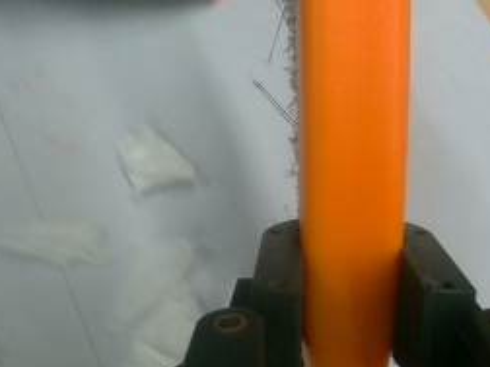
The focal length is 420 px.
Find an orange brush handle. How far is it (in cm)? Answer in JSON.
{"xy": [354, 32], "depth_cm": 7.9}
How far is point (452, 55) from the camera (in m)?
0.27
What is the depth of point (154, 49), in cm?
23.4
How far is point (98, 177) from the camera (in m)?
0.21
